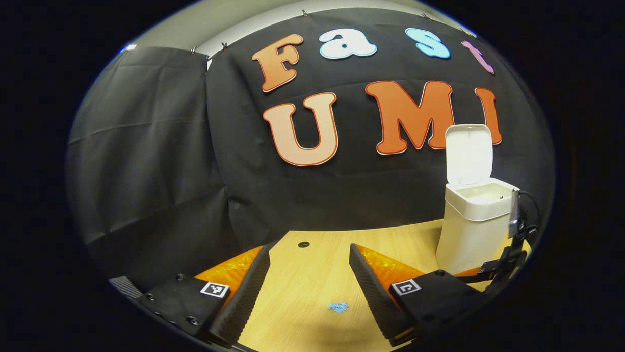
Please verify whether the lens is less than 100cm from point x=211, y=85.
yes
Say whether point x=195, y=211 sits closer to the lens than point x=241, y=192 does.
yes
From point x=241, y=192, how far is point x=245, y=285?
distance from point x=241, y=192 to point x=245, y=285 is roughly 70cm
